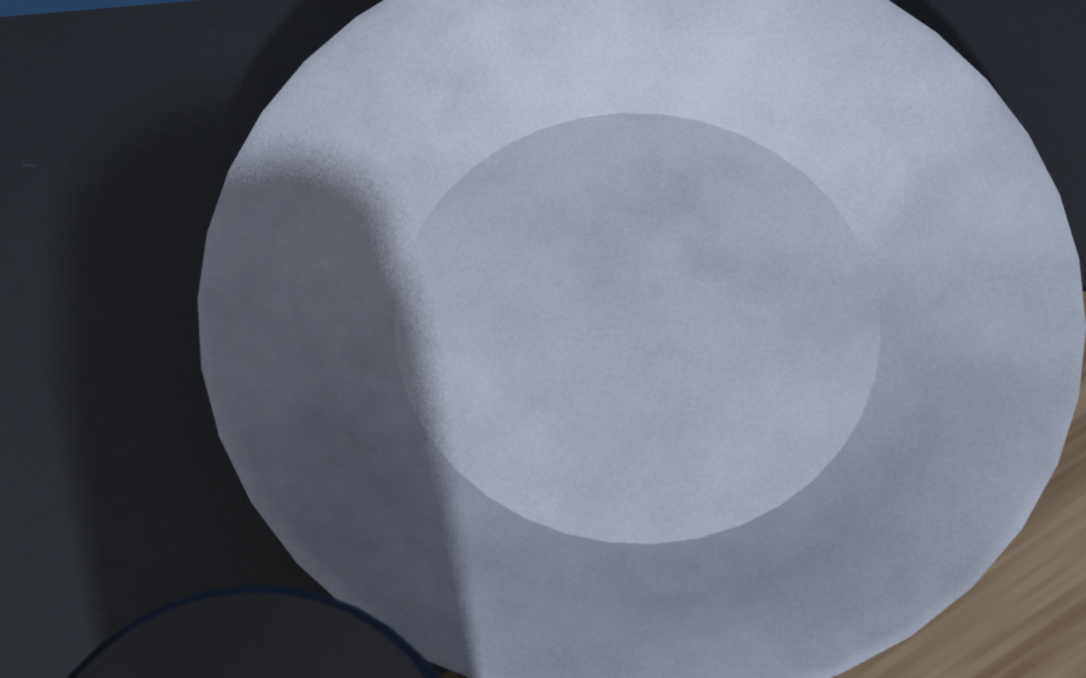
Input: In the actual world, the plate at pixel [641, 330] is how far from pixel [916, 585] in millimeters? No need to be exact. Reply in plain English.
Output: Straight-line distance, the plate at pixel [641, 330] to pixel [916, 585]: 92 millimetres.
Input: Estimate depth: the plate at pixel [641, 330]. Measure in millimeters. No need to be exact. Reply in plain English.
Output: The range from the camera to the plate at pixel [641, 330] is 451 millimetres.
Input: Compute the depth of pixel [897, 583] in camera coordinates. Measure in millimeters. No need to be exact. Reply in plain English.
Output: Measured from the camera, pixel [897, 583] is 406 millimetres away.
Input: Give an estimate of the distance between pixel [103, 53] and pixel [897, 583]. Measure in millimeters. No need to be exact. Reply in plain English.
Output: The Euclidean distance from pixel [103, 53] to pixel [897, 583] measures 250 millimetres.
Input: Check whether the distance from the camera to pixel [916, 585] exceeds 830 millimetres.
Output: no
Input: Measure pixel [355, 286] to pixel [782, 80], straight line. Measure in millimeters. No need to be exact. Reply in plain English.
Output: Measured point to point, pixel [355, 286] and pixel [782, 80] are 121 millimetres apart.
Input: Estimate the distance from the camera to pixel [18, 474]. Measure in millimeters. No need to be exact. Reply in plain English.
Output: The depth at pixel [18, 474] is 443 millimetres.
Input: How far is pixel [103, 53] from where the picture was taken in millimeters? No need to be exact. Reply in plain English.
Output: The distance from the camera to pixel [103, 53] is 497 millimetres.
